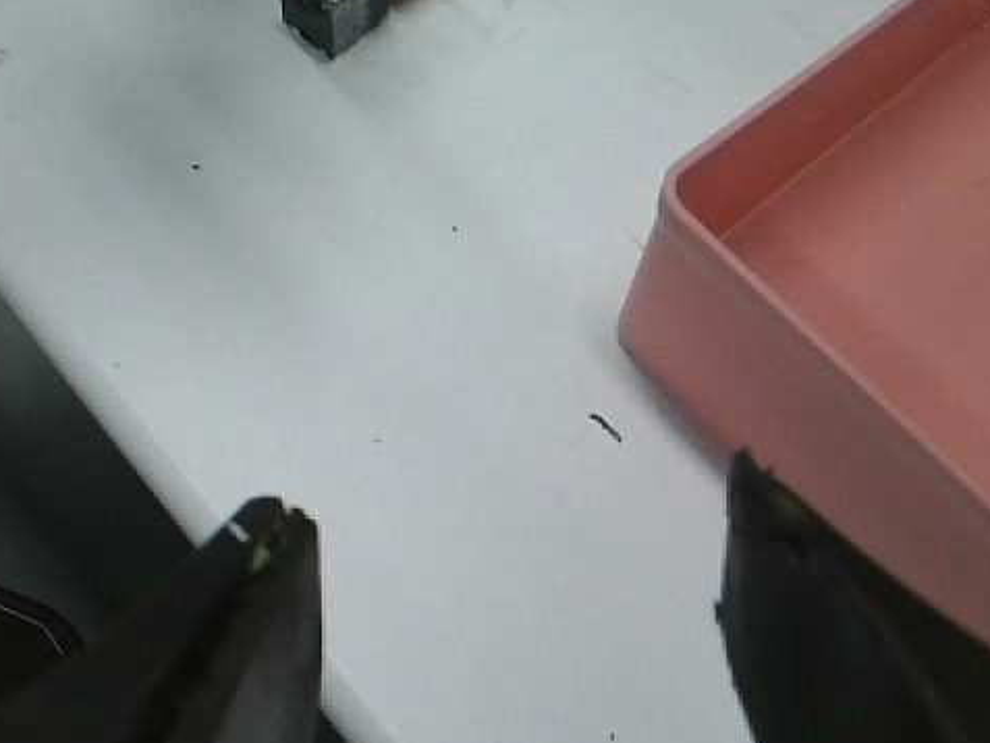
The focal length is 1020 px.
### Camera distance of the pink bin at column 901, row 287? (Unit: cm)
43.5 centimetres.

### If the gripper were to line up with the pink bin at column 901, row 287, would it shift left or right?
Right.

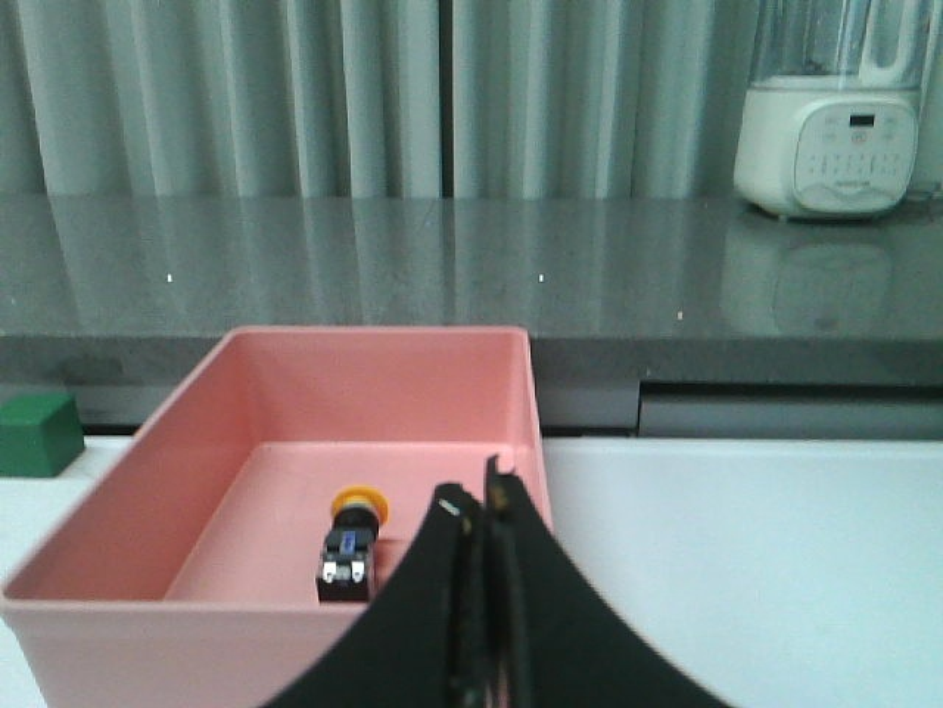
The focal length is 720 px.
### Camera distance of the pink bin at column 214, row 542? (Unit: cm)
49.0 centimetres.

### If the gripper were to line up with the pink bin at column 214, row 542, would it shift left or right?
Left.

